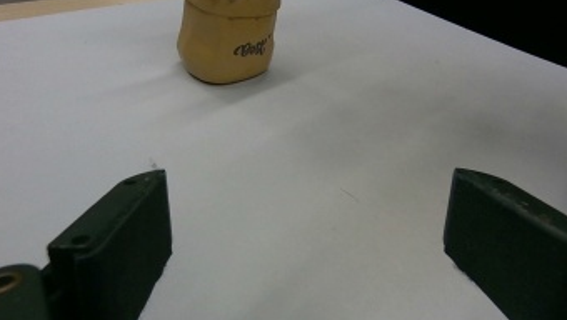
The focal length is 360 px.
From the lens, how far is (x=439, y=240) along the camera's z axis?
217mm

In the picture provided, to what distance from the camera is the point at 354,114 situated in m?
0.31

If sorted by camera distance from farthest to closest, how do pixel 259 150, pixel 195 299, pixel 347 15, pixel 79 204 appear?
pixel 347 15 > pixel 259 150 > pixel 79 204 > pixel 195 299

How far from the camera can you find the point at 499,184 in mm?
87

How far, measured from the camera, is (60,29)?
0.34 meters

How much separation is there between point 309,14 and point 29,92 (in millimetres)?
341

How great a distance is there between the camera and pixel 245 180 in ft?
0.75

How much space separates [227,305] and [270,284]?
24mm

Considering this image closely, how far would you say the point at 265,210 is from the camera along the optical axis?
213 millimetres

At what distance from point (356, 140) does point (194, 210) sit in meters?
0.14

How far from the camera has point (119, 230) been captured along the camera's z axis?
69 mm

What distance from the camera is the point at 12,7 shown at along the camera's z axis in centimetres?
40.2

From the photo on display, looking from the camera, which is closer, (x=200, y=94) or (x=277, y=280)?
(x=277, y=280)

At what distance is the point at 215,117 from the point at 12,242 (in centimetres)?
14.9

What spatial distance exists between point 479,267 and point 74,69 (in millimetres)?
316

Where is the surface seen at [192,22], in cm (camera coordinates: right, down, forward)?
(-7.2, -10.8, 28.3)

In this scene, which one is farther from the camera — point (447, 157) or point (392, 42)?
point (392, 42)

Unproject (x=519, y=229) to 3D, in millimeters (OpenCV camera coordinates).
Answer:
(49, 14, 75)

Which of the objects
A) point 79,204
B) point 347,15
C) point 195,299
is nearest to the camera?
point 195,299

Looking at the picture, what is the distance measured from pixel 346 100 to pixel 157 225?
0.26 metres

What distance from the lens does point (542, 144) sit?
12.75 inches

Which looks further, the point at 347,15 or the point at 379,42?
the point at 347,15

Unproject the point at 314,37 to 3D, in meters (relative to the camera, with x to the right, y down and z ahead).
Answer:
(0.036, -0.143, 0.422)
